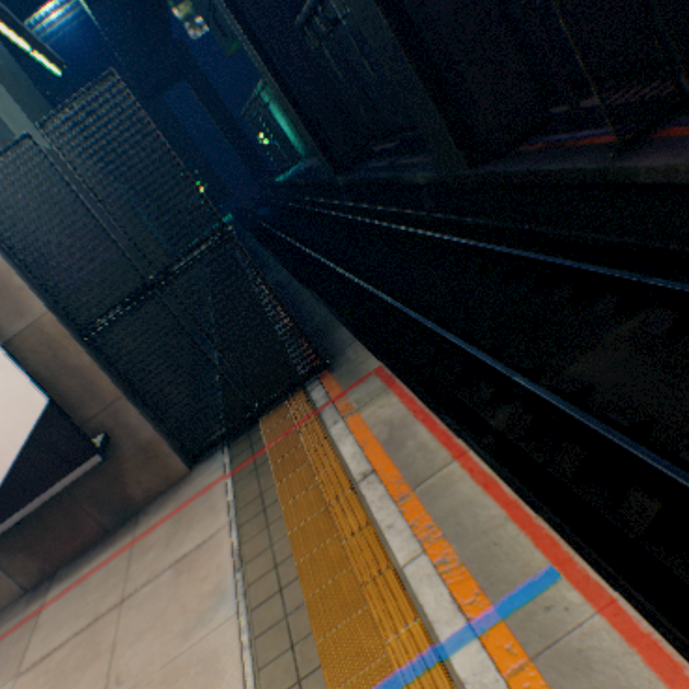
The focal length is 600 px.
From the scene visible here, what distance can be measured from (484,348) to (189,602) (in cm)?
546

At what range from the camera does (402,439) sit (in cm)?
621

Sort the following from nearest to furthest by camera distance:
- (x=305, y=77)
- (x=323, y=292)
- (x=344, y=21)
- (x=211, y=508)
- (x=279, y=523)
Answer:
(x=279, y=523)
(x=211, y=508)
(x=323, y=292)
(x=344, y=21)
(x=305, y=77)

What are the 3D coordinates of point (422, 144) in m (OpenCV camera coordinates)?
(2.52, -6.63, 20.09)

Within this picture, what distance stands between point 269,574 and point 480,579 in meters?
2.20

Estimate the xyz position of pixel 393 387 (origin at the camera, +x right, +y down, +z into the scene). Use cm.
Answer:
(56, 52, 727)

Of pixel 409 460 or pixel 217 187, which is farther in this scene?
pixel 217 187

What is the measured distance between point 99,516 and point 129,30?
1602 inches

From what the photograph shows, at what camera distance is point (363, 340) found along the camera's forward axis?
11252mm

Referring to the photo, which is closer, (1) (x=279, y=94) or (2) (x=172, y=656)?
(2) (x=172, y=656)

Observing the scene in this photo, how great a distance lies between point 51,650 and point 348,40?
73.2 feet

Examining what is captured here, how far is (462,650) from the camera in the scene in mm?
3831

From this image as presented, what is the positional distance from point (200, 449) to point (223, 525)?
209 centimetres

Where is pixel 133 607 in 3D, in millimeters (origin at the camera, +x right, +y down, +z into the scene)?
(-2334, 2892, 6406)

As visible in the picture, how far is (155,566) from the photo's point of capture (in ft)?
22.5

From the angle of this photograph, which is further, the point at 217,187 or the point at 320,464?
the point at 217,187

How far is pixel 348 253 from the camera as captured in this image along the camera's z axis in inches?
762

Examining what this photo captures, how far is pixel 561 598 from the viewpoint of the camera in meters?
3.78

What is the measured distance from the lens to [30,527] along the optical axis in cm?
821

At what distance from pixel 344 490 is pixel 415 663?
2225 millimetres

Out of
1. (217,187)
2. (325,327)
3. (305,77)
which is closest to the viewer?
(325,327)

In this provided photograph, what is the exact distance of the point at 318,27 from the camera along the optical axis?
80.4 ft

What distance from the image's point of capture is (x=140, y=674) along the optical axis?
211 inches
